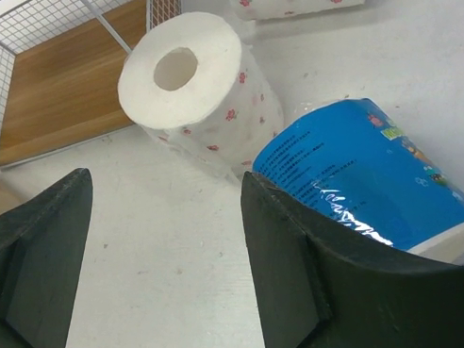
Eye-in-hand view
**Question:** If the arm jogs its gripper a bit to the left in the camera image, does that move it away from or toward the blue-wrapped paper towel roll?
**Answer:** away from

**Question:** For someone being photographed and looking back at this camera, is the blue-wrapped paper towel roll on their left or right?
**Answer:** left

